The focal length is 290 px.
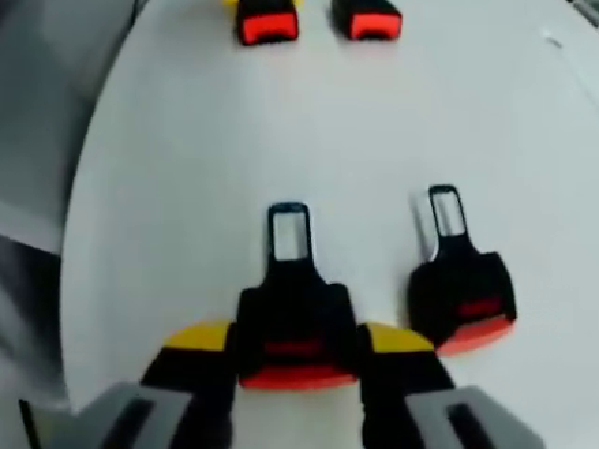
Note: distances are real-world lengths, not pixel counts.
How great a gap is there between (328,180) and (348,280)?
0.056m

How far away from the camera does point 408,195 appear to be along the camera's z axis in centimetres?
15.7

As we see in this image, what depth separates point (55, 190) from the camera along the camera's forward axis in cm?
16.1

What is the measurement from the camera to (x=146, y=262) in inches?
5.61

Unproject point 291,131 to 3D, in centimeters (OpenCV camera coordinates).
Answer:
(-0.5, -5.7, 17.2)

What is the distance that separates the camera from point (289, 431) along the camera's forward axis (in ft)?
0.372

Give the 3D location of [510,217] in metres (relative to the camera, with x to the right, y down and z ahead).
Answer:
(0.138, -0.002, 0.151)

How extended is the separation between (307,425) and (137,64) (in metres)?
0.302

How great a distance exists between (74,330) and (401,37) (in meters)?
0.343

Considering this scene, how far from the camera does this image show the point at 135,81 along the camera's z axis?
0.197 m

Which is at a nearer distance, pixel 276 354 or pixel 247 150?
pixel 276 354

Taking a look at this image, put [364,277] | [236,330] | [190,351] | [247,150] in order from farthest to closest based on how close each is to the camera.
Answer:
[247,150]
[364,277]
[236,330]
[190,351]

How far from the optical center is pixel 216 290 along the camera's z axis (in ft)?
0.454

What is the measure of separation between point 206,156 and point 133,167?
0.053 m

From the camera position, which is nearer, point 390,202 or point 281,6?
point 390,202

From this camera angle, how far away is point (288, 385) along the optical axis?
0.101m

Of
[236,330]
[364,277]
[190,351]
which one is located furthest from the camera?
[364,277]

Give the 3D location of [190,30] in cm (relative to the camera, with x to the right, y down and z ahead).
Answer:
(-10.5, -18.9, 22.2)

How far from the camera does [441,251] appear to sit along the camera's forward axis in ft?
0.427

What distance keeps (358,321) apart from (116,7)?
0.434m

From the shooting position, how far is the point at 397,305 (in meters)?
0.136

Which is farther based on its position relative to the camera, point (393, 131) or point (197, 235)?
point (393, 131)

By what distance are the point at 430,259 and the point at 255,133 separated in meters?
0.127
